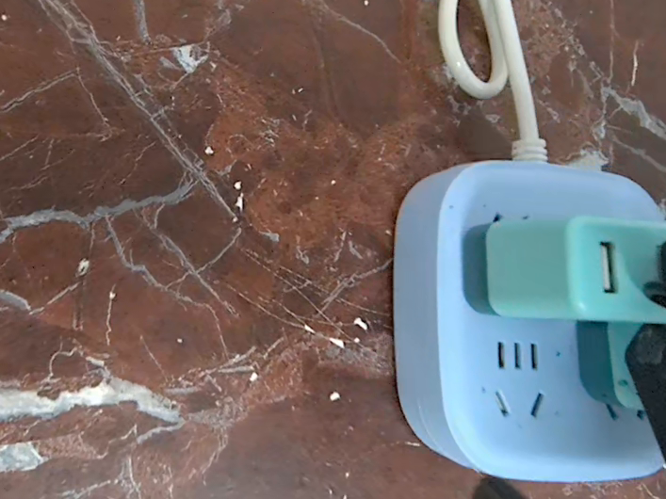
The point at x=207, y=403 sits 22 cm from the camera.
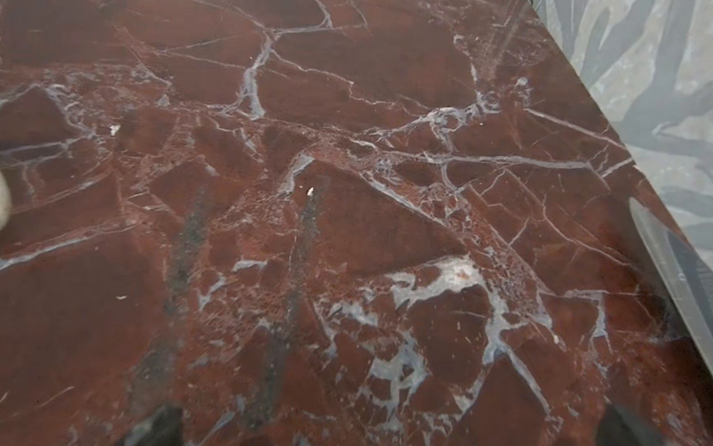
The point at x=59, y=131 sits 21 cm from the camera.
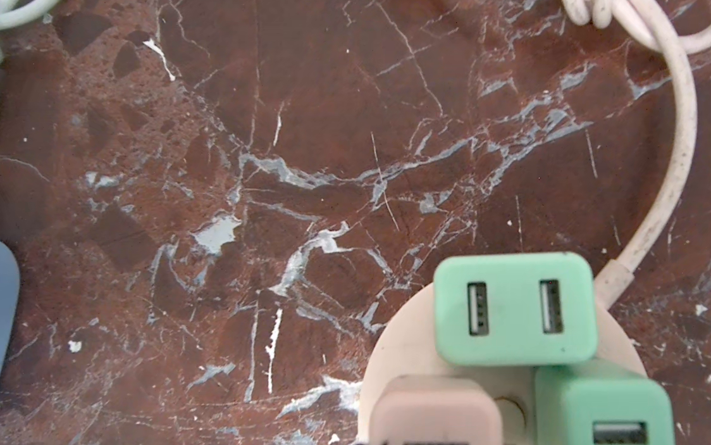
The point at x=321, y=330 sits 19 cm from the camera.
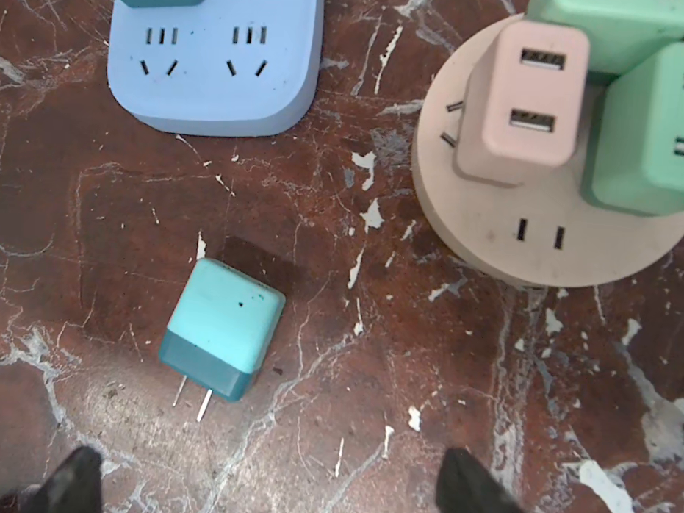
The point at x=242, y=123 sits 21 cm from the camera.
